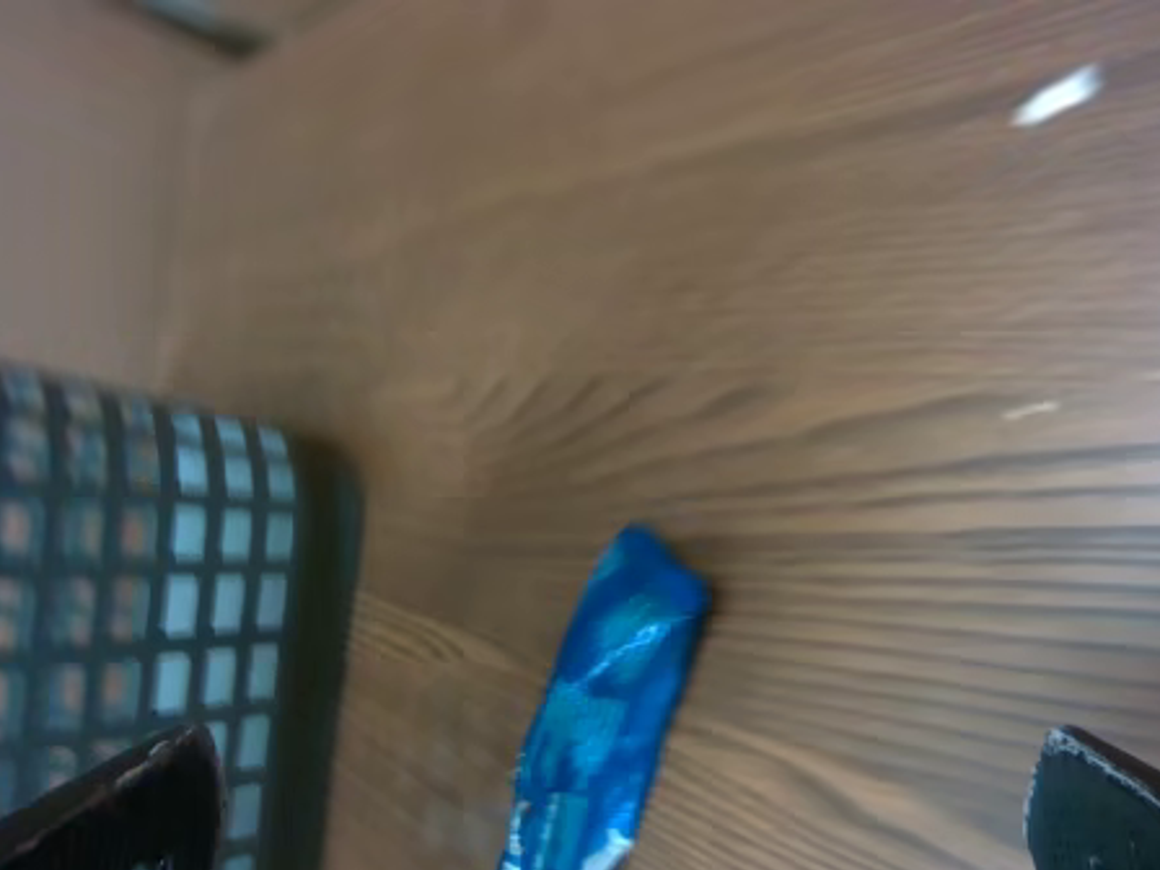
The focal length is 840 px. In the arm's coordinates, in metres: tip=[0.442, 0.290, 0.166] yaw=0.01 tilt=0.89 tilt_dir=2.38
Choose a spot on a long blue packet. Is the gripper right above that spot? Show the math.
Long blue packet: at (586, 772)
Spot straight below the gripper: (1057, 665)
Gap right in the image ≈ -0.154 m
Gap up in the image ≈ -0.046 m
Image right, in the arm's axes = (cos(yaw), sin(yaw)) = (cos(0.01), sin(0.01)) = (1.000, 0.010)
Image up, in the arm's axes = (-sin(yaw), cos(yaw)) = (-0.010, 1.000)
Move = gap right × image right + gap up × image up = -0.154 × (1.000, 0.010) + (-0.046) × (-0.010, 1.000) = (-0.154, -0.048) m
New position = tip + move = (0.442, 0.290) + (-0.154, -0.048) = (0.288, 0.242) m
Length of the move = √((-0.154)² + (-0.048)²) = 0.161 m
Lined up (within 0.02 m)? 0.161 ≥ 0.02, so no
